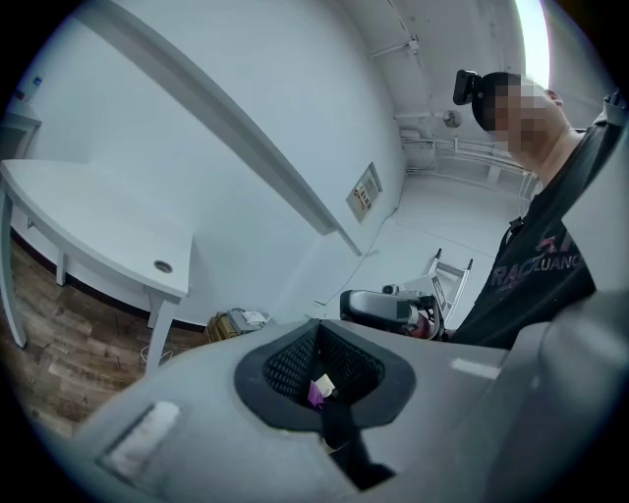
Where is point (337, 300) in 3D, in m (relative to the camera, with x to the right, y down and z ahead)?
(0.259, 0.643, 1.717)

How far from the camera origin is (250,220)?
944 millimetres

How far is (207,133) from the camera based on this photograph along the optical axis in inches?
23.22

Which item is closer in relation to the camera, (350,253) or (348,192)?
(348,192)

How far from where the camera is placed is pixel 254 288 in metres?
1.141

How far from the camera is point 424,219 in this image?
1.660 m

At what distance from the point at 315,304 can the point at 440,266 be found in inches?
55.87

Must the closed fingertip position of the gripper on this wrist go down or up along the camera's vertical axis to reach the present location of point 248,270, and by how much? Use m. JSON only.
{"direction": "down", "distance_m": 0.128}

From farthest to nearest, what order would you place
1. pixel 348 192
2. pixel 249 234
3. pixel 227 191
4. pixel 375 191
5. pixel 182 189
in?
pixel 375 191 > pixel 348 192 > pixel 249 234 > pixel 227 191 > pixel 182 189

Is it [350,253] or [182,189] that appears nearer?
[182,189]

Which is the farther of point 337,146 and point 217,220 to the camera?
point 337,146

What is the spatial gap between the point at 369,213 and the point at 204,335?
1.948 meters

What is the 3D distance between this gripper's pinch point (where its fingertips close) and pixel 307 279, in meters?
1.389

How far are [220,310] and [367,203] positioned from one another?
68.38 inches

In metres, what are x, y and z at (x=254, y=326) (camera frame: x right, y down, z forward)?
(-0.453, 0.586, 0.964)

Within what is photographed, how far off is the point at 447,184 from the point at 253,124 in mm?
2455

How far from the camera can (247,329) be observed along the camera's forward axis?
2.920 ft

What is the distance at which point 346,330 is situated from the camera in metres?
0.090

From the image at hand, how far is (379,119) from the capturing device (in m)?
1.202

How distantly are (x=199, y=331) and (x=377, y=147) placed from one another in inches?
93.17

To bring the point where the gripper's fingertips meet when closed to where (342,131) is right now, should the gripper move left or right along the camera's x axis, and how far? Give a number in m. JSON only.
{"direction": "right", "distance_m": 0.200}

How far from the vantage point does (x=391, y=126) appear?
1360mm

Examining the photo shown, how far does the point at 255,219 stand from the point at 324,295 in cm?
116.7

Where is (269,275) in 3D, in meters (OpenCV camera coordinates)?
(-0.388, 0.242, 1.203)

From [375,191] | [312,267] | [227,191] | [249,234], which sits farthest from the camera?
[375,191]

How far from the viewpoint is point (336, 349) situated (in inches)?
3.36

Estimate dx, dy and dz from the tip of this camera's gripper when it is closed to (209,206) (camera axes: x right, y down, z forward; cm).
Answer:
(-63.4, -29.0, 64.3)
